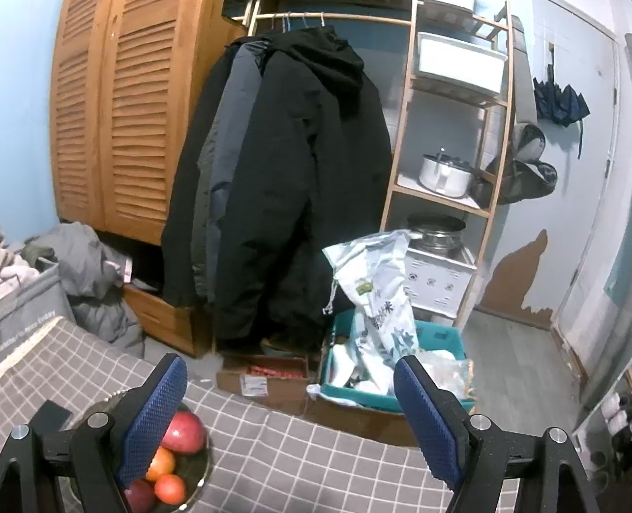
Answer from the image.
**Question:** Is the point at 311,151 less than 1 metre out from the lens? Format: JSON
**Answer:** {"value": true}

**Question:** What distance is the bowl at 201,458 from the camera at (meters)? Format: JSON
**Answer:** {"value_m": 0.33}

**Question:** Depth check: which is nearer the camera, the table at 328,492 or the point at 389,337? Format: JSON
**Answer:** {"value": "table at 328,492"}

**Question:** Estimate the distance between the camera and the point at 370,258. (in meters) Format: JSON
**Answer:** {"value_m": 0.63}

**Question:** The point at 68,330 and the point at 471,322: which of them is farther from the lens? Format: JSON
**Answer:** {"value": "point at 471,322"}

**Question:** i need the depth for the point at 360,384
(in meters) Format: JSON
**Answer:** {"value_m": 0.63}

